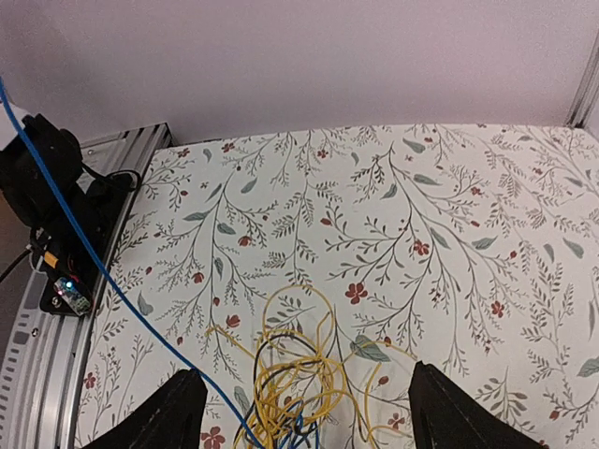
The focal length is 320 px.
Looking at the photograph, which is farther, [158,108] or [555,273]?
[158,108]

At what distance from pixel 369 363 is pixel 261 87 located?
37.6 cm

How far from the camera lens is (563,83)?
380 mm

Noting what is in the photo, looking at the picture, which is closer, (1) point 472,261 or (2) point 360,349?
(2) point 360,349

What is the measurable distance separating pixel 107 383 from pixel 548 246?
441mm

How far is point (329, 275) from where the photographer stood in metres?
0.270

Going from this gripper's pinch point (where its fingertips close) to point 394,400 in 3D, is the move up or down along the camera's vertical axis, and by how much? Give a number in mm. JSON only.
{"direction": "down", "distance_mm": 76}

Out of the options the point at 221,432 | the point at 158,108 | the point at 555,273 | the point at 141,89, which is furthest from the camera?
the point at 158,108

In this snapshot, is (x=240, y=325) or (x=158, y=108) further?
(x=158, y=108)

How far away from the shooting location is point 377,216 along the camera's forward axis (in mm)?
306

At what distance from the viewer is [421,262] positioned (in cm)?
26.8

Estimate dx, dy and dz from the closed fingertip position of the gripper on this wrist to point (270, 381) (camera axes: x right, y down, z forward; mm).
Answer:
(-24, 66, 124)

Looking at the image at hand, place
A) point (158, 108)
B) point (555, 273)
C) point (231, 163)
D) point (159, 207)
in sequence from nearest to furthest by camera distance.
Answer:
point (555, 273) → point (159, 207) → point (231, 163) → point (158, 108)

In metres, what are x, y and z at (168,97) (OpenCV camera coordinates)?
(-0.200, -0.188, 0.427)

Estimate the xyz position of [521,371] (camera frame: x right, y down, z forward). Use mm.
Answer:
(177, 120, 193)

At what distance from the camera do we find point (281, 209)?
322 mm

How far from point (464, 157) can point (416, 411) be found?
1.109 feet

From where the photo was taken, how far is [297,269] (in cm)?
27.7

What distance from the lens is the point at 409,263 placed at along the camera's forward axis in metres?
0.270

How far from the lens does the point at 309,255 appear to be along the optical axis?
28.5 cm

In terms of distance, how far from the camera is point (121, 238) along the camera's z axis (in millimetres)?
320

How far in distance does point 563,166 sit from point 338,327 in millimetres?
377

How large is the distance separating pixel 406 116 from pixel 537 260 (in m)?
0.295

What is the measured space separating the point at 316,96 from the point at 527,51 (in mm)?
341

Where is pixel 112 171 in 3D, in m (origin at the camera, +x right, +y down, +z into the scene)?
(-0.268, -0.072, 0.396)

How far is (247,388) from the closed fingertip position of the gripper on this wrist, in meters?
0.147

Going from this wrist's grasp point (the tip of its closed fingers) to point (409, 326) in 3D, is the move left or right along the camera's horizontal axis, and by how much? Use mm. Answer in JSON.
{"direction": "right", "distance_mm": 84}
